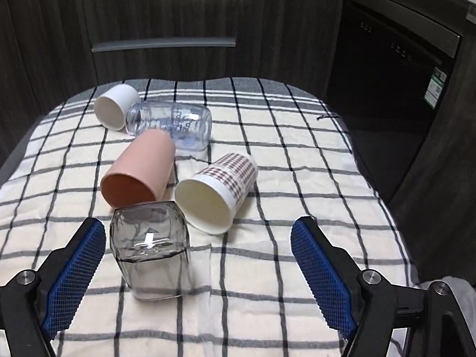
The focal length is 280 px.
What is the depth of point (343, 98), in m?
0.94
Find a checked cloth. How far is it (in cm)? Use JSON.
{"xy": [305, 198], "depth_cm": 34.7}
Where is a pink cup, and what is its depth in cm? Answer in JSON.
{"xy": [138, 173], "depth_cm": 29.7}
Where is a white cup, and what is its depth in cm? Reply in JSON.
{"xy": [116, 106], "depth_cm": 44.3}
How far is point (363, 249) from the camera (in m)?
0.28
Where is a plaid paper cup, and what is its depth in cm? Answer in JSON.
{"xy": [216, 191], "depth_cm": 27.4}
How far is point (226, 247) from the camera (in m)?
0.30
